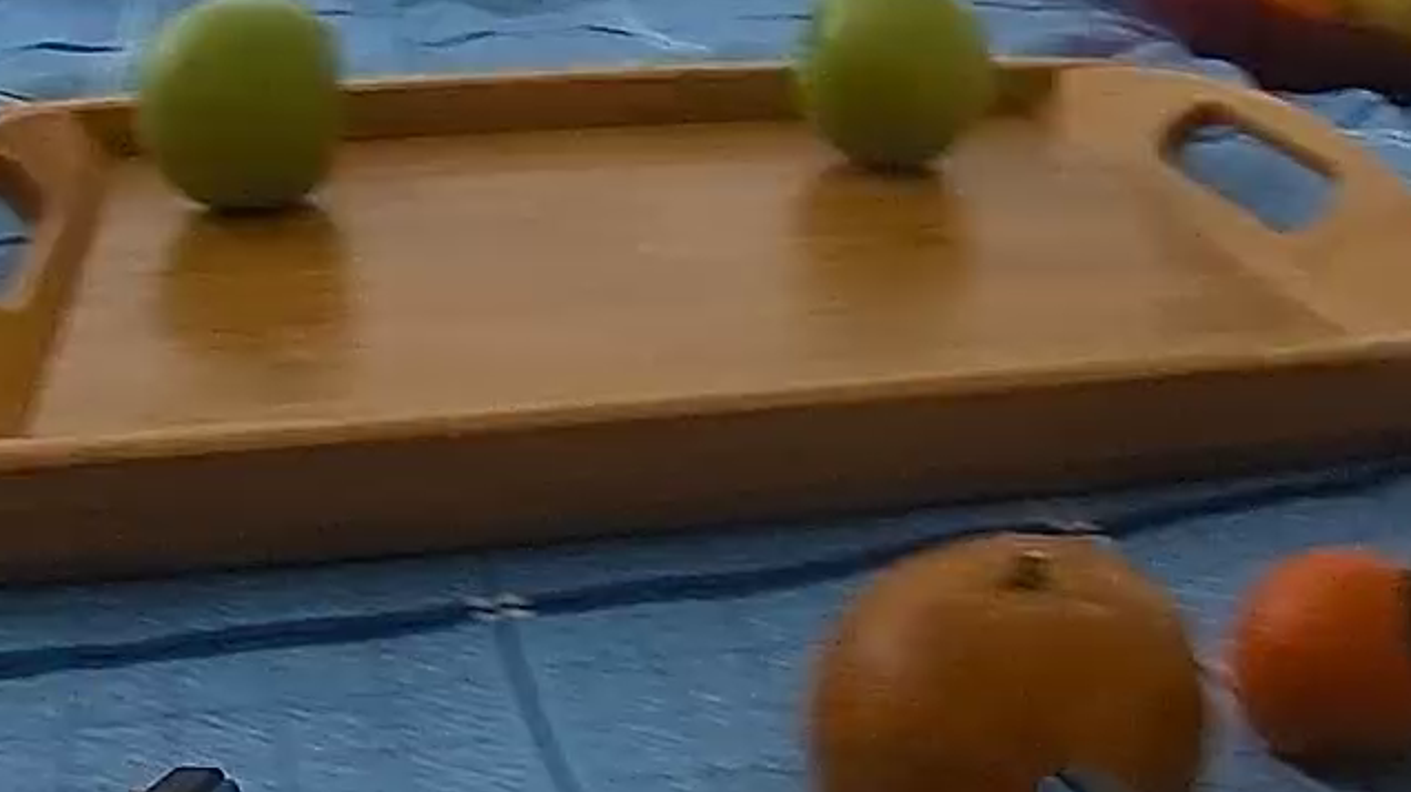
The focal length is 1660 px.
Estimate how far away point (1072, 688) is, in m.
0.19
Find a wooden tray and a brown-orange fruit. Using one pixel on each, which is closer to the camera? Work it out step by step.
Wooden tray: at (555, 300), depth ≈ 38.1 cm
Brown-orange fruit: at (999, 660), depth ≈ 19.5 cm
Compare the depths: 19.5 < 38.1
Closer to the camera: brown-orange fruit
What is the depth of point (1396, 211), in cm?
37.7
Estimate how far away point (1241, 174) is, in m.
0.46
